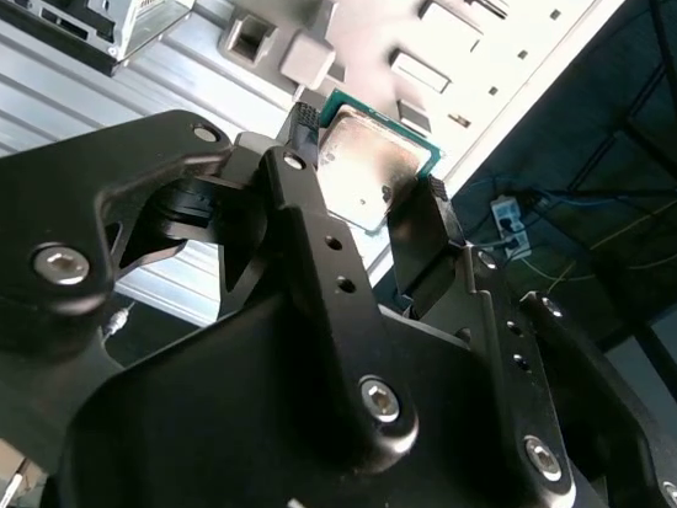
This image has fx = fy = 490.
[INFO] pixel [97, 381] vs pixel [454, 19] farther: pixel [454, 19]
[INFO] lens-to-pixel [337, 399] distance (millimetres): 66
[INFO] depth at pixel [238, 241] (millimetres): 114
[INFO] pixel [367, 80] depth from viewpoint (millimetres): 452
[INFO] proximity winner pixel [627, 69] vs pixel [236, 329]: pixel [236, 329]
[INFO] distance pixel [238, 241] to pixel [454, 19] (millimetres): 374
